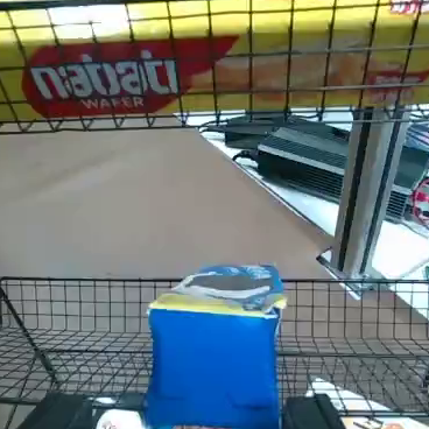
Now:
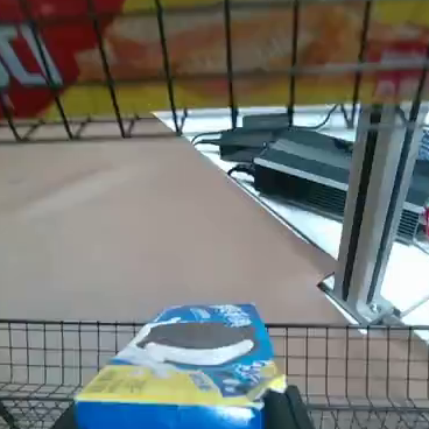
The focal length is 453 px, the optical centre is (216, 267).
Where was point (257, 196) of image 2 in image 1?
[260, 180]
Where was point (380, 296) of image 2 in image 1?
[372, 268]
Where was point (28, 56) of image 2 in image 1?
[164, 76]
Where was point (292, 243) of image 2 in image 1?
[292, 221]
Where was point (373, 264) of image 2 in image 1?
[365, 239]
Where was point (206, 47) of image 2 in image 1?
[274, 73]
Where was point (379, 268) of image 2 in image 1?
[370, 243]
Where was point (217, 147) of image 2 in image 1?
[222, 134]
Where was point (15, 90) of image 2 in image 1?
[149, 95]
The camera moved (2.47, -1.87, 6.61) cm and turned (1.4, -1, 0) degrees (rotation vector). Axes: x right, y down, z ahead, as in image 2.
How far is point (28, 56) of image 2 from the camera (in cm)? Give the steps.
In image 1: (164, 76)
Lens distortion: small
Corrected for the turn = (164, 76) rotated by (-1.4, 1, 0) degrees = (172, 89)
Parallax in x = 172 - 28 = 144 px
Pixels from centre = 172 - 216 = -44 px
Depth = (focal length · move right - pixels from centre · move ahead) / parallax = (453 · 2.47 - (-44) · 6.61) / 144 = (1118.91 - (-290.84)) / 144 = 1409.75 / 144 = 9.8 cm
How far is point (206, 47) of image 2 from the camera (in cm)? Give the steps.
In image 1: (274, 73)
Lens distortion: small
Corrected for the turn = (274, 73) rotated by (-1.4, 1, 0) degrees = (281, 86)
Parallax in x = 281 - 206 = 75 px
Pixels from centre = 281 - 216 = 65 px
Depth = (focal length · move right - pixels from centre · move ahead) / parallax = (453 · 2.47 - 65 · 6.61) / 75 = (1118.91 - 429.65) / 75 = 689.26 / 75 = 9.2 cm
